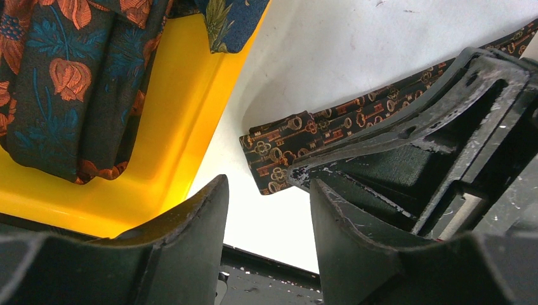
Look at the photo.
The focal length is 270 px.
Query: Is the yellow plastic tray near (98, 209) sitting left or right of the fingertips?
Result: Left
